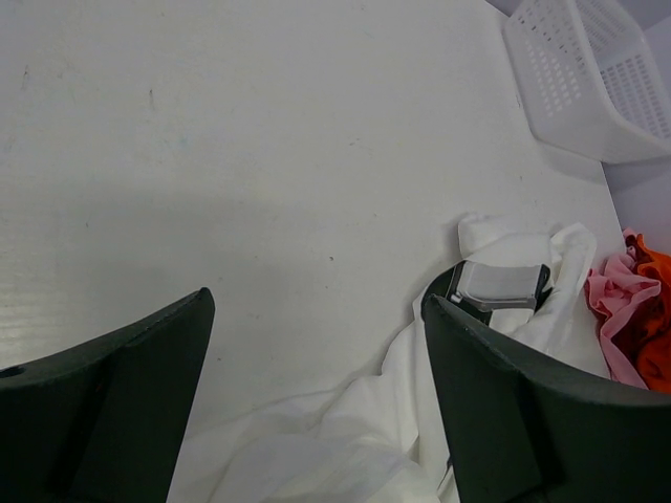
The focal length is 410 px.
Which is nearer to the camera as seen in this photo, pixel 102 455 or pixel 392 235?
pixel 102 455

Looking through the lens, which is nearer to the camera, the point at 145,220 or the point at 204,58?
the point at 145,220

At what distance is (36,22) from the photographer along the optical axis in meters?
0.233

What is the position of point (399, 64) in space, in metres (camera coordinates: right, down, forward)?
(0.070, -0.200, 0.431)

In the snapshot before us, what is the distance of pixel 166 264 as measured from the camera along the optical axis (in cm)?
23.8

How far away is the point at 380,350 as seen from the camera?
0.312 meters

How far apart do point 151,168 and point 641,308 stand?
1.870 ft

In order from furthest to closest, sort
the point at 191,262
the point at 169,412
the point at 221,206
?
the point at 221,206, the point at 191,262, the point at 169,412

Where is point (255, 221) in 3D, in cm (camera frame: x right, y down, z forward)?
(-5.4, -2.2, 28.0)

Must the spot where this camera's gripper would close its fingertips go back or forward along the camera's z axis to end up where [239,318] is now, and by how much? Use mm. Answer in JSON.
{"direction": "forward", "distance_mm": 106}

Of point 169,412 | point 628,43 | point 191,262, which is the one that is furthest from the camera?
point 628,43

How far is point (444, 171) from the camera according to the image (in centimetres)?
42.4

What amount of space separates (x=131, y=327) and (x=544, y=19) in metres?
0.638

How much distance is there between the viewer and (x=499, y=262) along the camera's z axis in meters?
0.369

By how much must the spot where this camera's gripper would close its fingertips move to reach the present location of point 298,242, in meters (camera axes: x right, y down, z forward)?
(-0.020, -0.026, 0.146)

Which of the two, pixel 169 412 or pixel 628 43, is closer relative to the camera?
pixel 169 412

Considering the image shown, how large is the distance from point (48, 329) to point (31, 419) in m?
0.165

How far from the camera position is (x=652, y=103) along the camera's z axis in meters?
0.700

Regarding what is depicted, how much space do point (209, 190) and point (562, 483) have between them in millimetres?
247

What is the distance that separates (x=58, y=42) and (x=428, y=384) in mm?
320

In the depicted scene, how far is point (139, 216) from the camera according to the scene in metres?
0.237

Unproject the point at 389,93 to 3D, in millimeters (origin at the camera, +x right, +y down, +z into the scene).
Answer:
(55, -159, 406)

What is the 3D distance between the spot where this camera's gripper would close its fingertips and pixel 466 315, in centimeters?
5.3

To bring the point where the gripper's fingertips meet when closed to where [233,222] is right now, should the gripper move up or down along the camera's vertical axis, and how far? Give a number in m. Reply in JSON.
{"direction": "up", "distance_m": 0.038}

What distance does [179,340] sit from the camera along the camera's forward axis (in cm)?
11.9

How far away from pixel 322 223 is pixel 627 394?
25.9 centimetres

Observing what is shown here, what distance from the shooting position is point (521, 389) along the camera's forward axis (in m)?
0.073
